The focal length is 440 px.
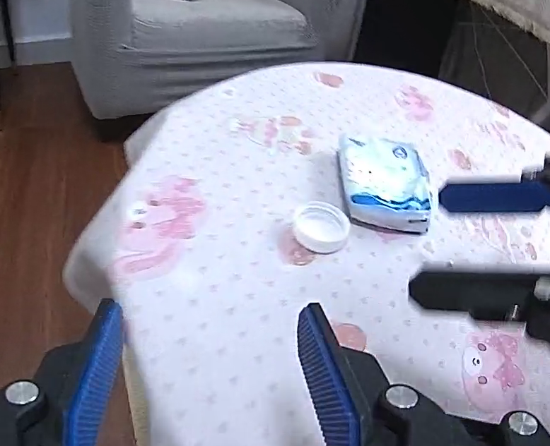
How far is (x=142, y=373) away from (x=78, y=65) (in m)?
1.062

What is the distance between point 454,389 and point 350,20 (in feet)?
5.118

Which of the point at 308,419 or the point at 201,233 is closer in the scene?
the point at 308,419

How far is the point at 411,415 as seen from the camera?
0.243 ft

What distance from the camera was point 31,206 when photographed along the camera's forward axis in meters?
0.887

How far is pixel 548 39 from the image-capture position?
0.821 meters

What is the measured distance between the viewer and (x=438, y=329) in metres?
0.206

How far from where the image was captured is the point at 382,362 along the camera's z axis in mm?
187

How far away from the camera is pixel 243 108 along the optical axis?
325 millimetres

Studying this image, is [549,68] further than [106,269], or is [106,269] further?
[549,68]

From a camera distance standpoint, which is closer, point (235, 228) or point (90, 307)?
point (235, 228)

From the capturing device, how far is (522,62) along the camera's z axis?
129.7 centimetres

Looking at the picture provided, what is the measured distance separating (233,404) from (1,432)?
111mm

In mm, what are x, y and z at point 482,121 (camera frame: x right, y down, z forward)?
(217, -100, 404)

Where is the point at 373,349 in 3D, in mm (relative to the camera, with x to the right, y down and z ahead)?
(46, 58, 191)

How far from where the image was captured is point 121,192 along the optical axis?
0.774 ft

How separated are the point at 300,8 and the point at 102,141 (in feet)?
2.174

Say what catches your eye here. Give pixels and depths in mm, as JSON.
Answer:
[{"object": "grey armchair", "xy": [191, 9], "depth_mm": 956}, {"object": "white round lid", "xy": [320, 226], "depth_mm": 240}, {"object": "pink-patterned cloth", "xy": [248, 298], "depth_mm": 199}, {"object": "blue tissue pack", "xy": [384, 182], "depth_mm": 263}]
